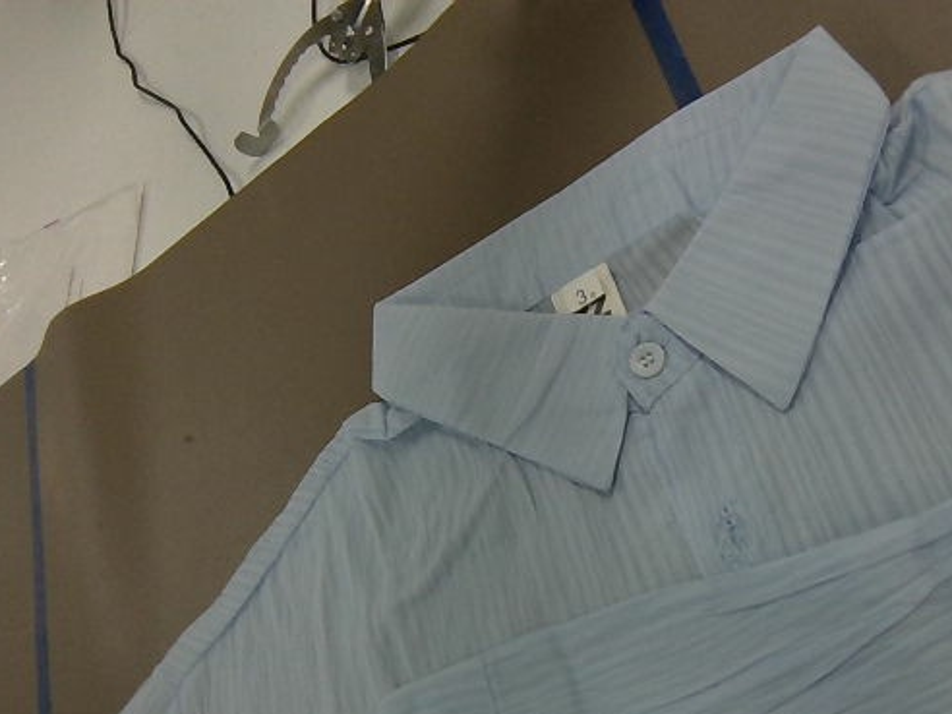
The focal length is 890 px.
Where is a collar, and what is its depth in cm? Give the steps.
Position in the image: (773, 155)
Edges: (462, 432), (871, 170)
Apparent size = √((871 − 462)² + (432 − 170)²) = 486 px
Actual size ≈ 17.0 cm
Distance = focal length × actual size / apparent size = 890 × 17.0 / 486 = 31.1 cm
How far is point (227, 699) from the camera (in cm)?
37.2
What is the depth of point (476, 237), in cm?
36.6
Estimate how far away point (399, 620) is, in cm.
33.5
